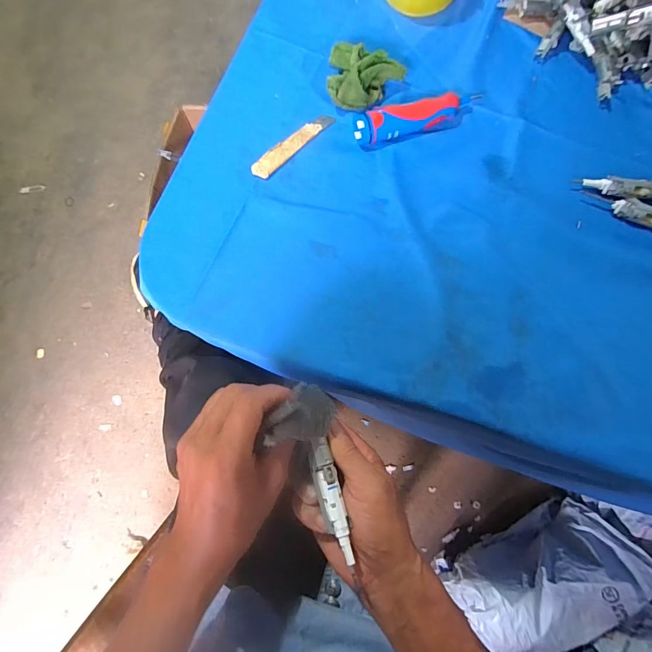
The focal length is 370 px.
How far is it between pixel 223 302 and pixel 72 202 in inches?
41.49

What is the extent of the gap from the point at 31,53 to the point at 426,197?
1611 millimetres

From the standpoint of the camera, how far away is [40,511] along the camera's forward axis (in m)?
0.905

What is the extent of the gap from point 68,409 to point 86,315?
25.8 cm

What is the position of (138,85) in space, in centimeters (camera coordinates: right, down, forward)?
(-62.4, -80.2, 122.0)

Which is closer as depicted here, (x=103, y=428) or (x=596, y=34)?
(x=596, y=34)

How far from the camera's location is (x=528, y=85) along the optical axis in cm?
45.6

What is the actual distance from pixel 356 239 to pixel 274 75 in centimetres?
24.8

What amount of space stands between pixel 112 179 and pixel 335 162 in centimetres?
101.5

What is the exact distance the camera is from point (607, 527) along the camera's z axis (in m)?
0.766

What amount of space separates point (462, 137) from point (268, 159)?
231mm

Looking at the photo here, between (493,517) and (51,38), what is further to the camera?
(51,38)

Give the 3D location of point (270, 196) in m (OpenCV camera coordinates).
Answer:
(-0.064, -0.148, 0.419)

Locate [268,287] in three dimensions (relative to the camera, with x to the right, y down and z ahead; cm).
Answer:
(-6.2, -4.2, 39.2)

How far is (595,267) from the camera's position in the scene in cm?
39.2

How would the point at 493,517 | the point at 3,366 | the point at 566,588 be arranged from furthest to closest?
the point at 3,366, the point at 493,517, the point at 566,588

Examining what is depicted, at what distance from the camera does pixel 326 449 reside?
0.298 m

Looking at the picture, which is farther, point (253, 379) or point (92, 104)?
point (92, 104)

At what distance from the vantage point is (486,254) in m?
0.397

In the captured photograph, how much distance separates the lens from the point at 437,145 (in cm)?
43.2

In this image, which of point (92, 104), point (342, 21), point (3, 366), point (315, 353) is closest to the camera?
point (315, 353)

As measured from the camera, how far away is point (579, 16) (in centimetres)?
43.9

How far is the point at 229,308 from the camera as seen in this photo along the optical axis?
387mm
